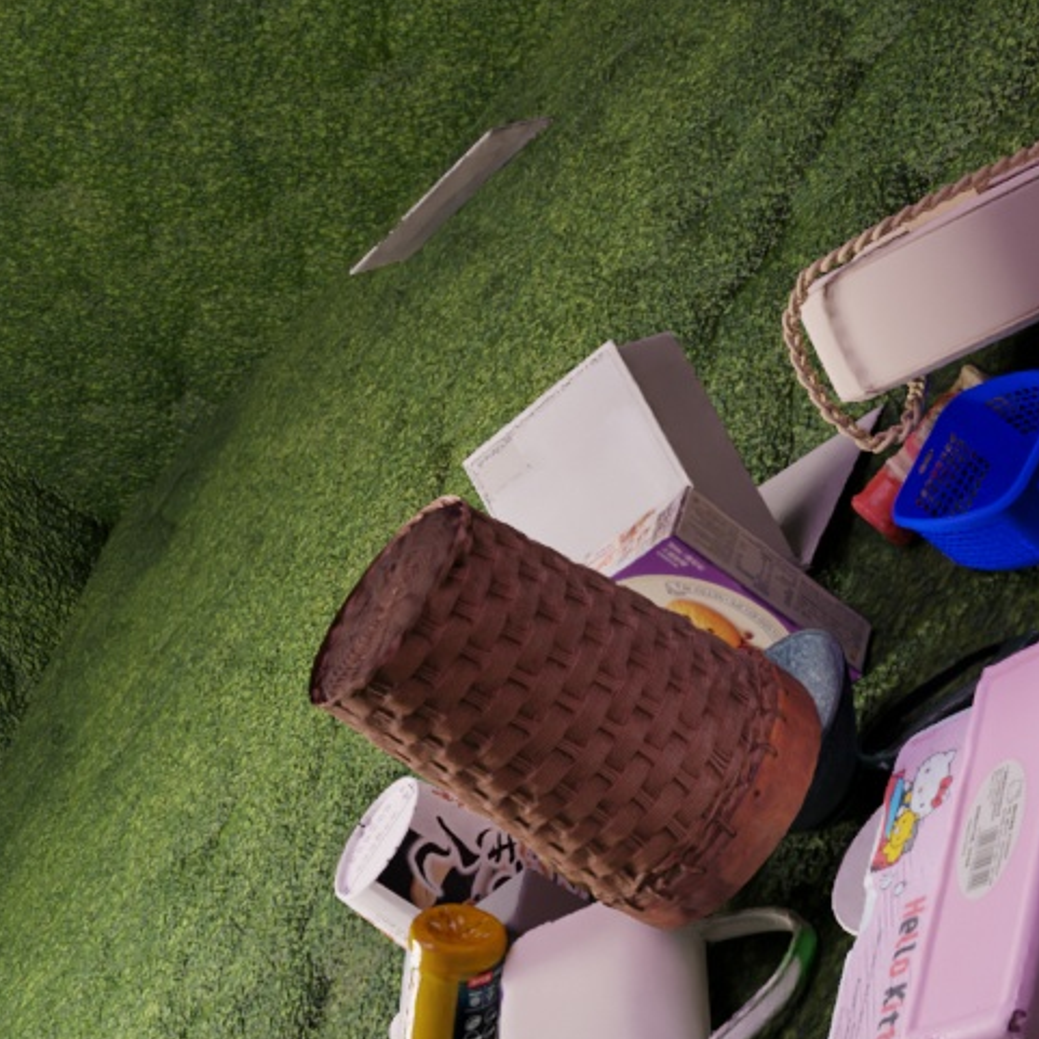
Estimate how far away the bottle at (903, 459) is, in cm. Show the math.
Edges: (985, 372), (872, 527)
Actual size ~ 11.0 cm
Apparent size = sqrt((985 - 872)**2 + (527 - 372)**2) = 192 px
Focal length ~ 1980 px
Depth = focal length * actual size / apparent size = 1980 * 11.0 / 192 = 113.4 cm
